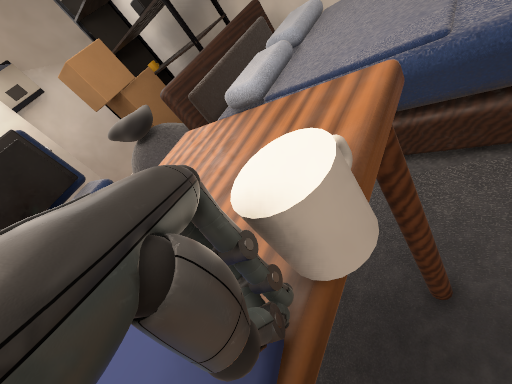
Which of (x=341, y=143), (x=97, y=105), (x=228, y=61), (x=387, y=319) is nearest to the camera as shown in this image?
(x=341, y=143)

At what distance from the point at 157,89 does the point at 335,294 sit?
9.976ft

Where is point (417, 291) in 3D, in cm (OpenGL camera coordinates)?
(51.9, -32.0, -84.6)

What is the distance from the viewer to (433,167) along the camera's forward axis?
1107mm

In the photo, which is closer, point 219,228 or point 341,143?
point 219,228

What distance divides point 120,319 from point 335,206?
0.454 ft

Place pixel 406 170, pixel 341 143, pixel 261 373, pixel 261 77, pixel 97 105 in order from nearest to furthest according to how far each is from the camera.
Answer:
pixel 261 373, pixel 341 143, pixel 406 170, pixel 261 77, pixel 97 105

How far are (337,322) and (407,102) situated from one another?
875 mm

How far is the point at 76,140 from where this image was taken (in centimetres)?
339.5

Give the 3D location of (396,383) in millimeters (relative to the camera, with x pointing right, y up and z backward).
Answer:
(390, -531, -731)

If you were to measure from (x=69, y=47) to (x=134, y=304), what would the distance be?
4461mm

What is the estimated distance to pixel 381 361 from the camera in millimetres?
782

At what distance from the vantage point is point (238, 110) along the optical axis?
5.318 ft

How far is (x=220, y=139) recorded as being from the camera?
0.58 m

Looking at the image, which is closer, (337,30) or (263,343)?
(263,343)

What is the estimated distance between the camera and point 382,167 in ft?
1.58

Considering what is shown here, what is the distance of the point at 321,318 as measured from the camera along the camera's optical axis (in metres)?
0.22

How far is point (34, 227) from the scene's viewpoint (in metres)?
0.07

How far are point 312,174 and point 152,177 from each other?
10.0cm

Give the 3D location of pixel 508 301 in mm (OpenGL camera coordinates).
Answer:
(679, -295, -709)

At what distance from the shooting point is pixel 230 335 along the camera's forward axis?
3.82 inches

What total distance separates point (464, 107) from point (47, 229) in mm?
1233
